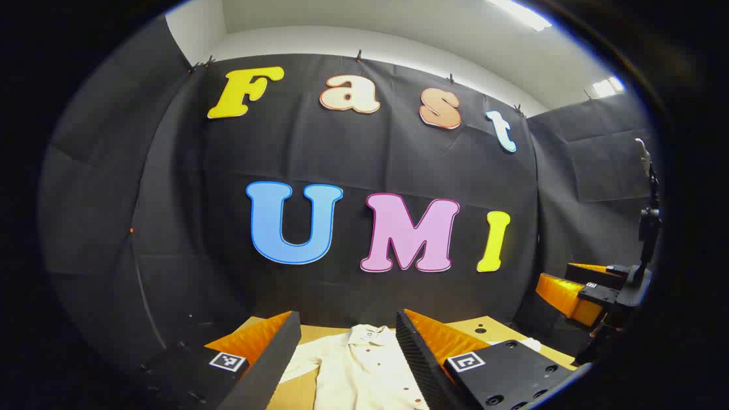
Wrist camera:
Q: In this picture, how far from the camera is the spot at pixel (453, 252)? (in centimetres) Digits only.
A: 73.4
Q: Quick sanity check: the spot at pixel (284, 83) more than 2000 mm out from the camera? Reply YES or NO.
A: NO
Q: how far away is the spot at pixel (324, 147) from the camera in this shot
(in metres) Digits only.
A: 0.688
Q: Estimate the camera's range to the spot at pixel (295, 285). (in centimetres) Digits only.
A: 67.8
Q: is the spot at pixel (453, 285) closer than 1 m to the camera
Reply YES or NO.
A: YES
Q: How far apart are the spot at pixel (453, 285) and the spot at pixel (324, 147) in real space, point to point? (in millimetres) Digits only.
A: 777
